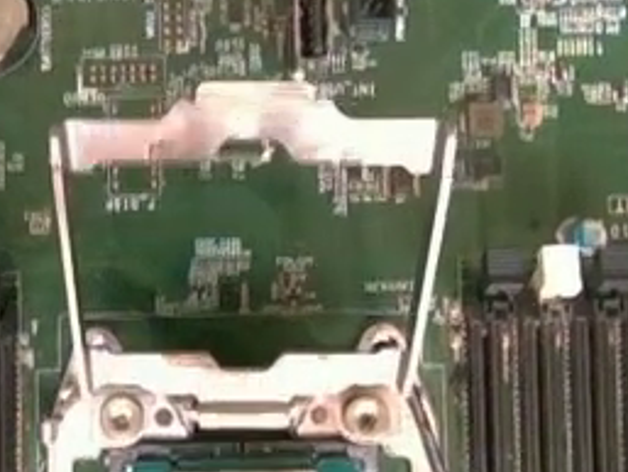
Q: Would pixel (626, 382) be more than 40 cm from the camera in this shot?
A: No.
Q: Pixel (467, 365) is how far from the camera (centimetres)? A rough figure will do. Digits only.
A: 19
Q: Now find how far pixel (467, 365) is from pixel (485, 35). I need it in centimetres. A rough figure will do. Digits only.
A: 7
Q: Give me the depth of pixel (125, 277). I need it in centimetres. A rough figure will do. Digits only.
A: 19
